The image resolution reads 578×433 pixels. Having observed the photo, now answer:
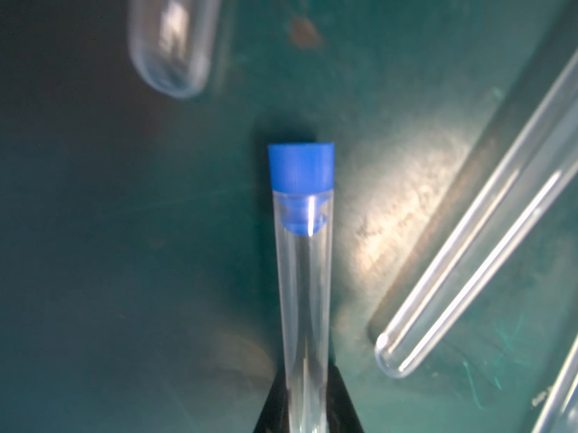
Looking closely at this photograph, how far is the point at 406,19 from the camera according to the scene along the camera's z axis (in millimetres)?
54

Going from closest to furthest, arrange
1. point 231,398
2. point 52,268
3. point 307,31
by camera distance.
point 307,31
point 52,268
point 231,398

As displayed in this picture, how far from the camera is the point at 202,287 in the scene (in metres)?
0.080

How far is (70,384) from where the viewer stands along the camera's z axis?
9.5 centimetres

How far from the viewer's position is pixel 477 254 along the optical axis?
72 mm

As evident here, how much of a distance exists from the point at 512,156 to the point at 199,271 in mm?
95

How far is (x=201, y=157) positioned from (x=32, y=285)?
0.220ft

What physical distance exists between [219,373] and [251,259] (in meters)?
0.049

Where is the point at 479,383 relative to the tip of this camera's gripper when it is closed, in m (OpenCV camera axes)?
(0.075, 0.014, 0.003)

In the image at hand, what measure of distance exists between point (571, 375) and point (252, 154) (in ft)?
0.521

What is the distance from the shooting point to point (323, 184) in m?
0.064

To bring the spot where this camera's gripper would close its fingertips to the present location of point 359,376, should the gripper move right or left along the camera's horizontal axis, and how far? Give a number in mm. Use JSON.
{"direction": "right", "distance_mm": 21}

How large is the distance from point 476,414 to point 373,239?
10.5cm

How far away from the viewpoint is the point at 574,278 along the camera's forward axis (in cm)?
7.7

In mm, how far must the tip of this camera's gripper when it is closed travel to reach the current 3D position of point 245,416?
38

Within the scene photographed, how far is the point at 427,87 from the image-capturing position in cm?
5.8

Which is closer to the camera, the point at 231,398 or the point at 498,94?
the point at 498,94

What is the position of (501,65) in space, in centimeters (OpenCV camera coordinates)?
(5.1, -3.4, 5.6)

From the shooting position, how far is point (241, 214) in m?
0.071

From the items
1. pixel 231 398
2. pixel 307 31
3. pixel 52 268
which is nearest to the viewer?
pixel 307 31

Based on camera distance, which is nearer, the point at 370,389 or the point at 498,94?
the point at 498,94

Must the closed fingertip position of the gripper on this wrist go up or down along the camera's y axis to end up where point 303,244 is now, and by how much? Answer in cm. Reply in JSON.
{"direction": "up", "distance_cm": 4.6}

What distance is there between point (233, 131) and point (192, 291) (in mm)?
49

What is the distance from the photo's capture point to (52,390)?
96 millimetres

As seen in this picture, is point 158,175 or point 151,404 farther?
point 151,404

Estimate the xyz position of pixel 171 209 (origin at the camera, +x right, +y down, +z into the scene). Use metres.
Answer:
(-0.033, -0.002, 0.071)

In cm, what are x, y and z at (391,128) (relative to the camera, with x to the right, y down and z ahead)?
(2.7, -2.1, 6.2)
